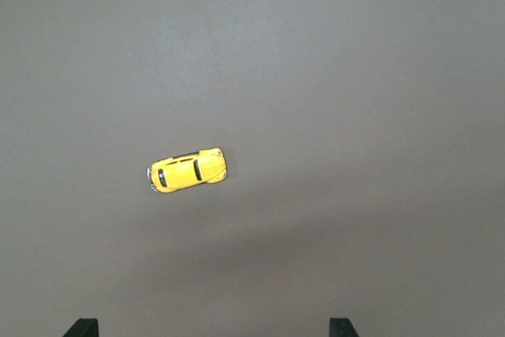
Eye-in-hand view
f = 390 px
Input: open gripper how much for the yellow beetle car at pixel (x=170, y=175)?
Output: 0.044 m
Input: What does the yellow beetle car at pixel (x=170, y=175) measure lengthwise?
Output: 0.108 m
